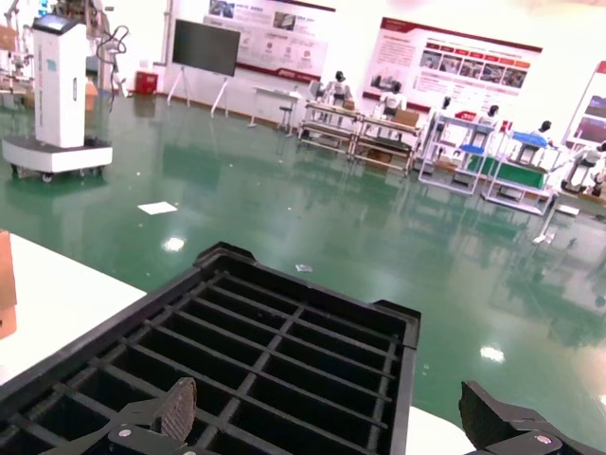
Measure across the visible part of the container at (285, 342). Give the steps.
Physical size ≈ 39.1 cm
Edges: (60, 348), (416, 348)
Size in the image = 416 - 60 = 356 px
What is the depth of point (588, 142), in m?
5.469
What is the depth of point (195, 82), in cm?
690.3
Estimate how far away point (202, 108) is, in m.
7.096
